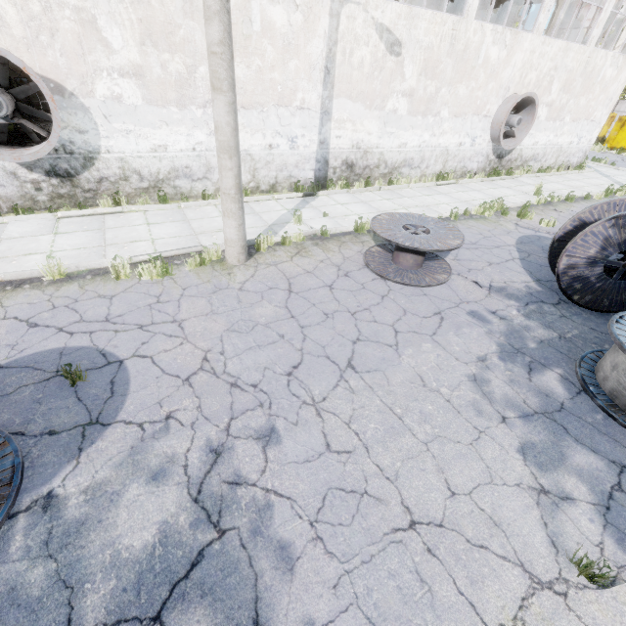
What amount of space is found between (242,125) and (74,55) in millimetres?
4042

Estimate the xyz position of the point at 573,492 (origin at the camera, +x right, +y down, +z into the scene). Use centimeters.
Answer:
(289, 199, 347)

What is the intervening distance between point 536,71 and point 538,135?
3.31 m

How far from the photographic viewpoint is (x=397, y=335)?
539 cm

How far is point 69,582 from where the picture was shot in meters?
2.57

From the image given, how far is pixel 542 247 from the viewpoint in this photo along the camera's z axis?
29.5 feet

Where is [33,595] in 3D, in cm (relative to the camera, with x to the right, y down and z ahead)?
(-223, 225, 250)

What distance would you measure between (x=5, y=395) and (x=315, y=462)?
12.9 ft

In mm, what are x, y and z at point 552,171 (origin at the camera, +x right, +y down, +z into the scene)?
(13670, -8079, 17891)

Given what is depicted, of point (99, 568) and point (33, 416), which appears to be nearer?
point (99, 568)

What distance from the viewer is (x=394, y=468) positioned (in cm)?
354

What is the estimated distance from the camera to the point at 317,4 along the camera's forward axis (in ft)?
28.5

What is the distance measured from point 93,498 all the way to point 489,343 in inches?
230

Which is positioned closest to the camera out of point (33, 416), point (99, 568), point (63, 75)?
point (99, 568)

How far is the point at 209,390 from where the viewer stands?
4191 mm

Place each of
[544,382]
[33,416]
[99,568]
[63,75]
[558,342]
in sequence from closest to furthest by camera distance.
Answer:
[99,568] → [33,416] → [544,382] → [558,342] → [63,75]

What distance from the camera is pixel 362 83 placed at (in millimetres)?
10453

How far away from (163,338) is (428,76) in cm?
1292

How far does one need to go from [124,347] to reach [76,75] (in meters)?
7.14

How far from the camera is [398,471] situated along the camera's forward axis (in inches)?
138

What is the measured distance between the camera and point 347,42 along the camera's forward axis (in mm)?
9555

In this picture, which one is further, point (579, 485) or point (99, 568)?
point (579, 485)

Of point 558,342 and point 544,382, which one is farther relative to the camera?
point 558,342
